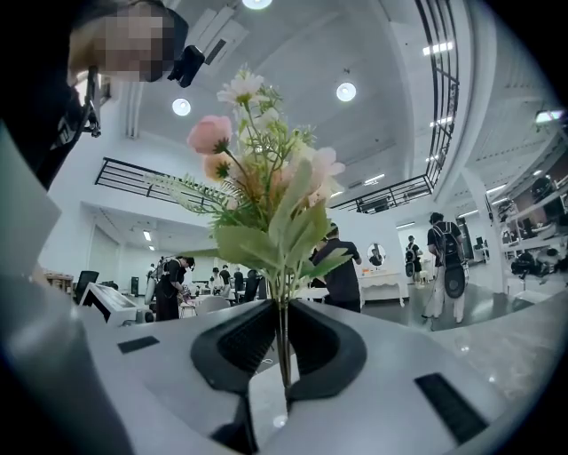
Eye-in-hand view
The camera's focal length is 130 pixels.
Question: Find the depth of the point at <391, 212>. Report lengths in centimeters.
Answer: 368

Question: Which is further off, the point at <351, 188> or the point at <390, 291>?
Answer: point at <351, 188>

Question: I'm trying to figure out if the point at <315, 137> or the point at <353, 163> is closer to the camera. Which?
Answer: point at <315, 137>

